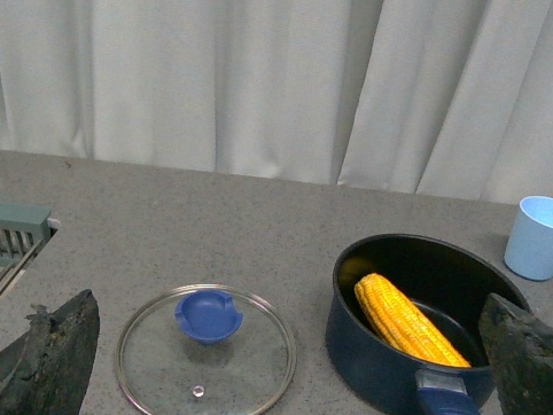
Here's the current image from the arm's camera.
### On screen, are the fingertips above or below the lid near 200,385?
above

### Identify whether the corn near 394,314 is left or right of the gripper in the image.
right

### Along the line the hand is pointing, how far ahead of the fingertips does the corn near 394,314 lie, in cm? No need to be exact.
24 centimeters

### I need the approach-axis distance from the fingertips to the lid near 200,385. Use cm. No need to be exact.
20 centimeters

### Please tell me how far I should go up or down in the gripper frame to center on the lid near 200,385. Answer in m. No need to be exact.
down: 0.26 meters

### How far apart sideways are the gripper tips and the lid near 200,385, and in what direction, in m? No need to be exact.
left: 0.05 meters

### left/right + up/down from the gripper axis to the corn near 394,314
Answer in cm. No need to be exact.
right: 13 centimeters / down: 21 centimeters

